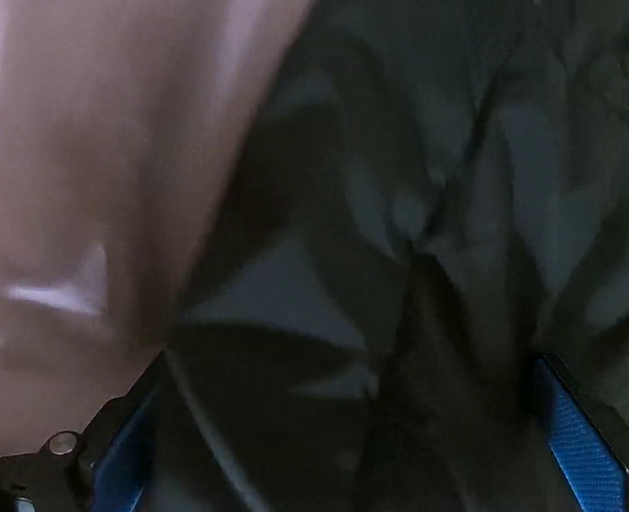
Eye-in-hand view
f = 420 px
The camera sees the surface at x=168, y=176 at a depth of 10 centimeters.
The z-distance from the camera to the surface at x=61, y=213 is 9 centimeters.
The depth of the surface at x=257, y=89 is 10 centimeters.
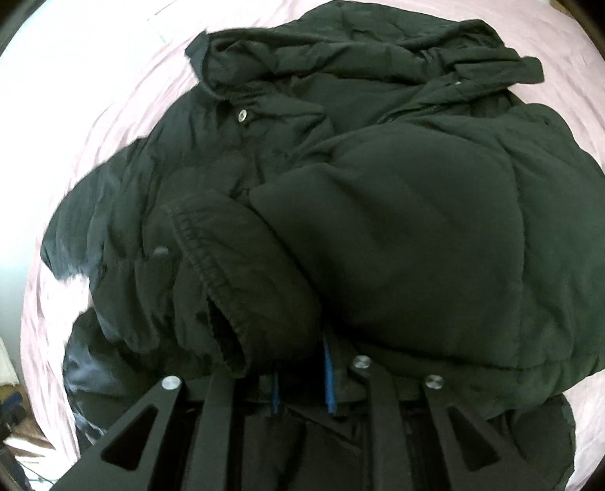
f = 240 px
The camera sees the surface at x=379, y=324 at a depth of 10 centimeters.
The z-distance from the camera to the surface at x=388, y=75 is 20 centimeters.
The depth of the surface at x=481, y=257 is 8 centimeters.
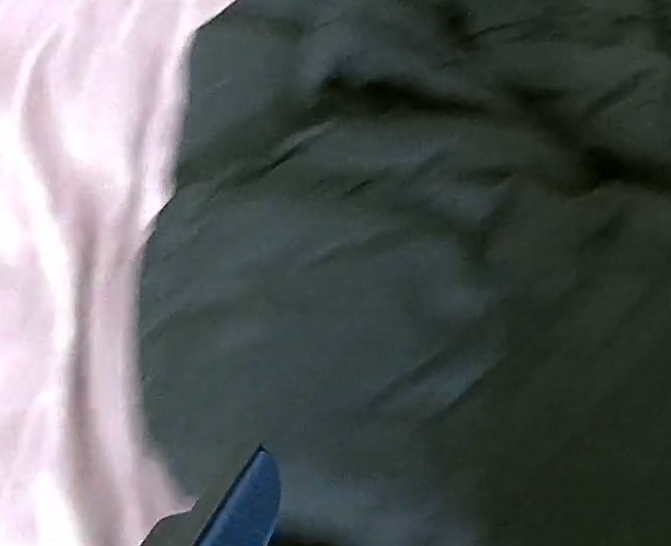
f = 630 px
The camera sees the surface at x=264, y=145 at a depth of 27 centimeters.
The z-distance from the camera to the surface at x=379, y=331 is 21 centimeters.
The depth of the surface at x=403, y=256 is 22 centimeters.
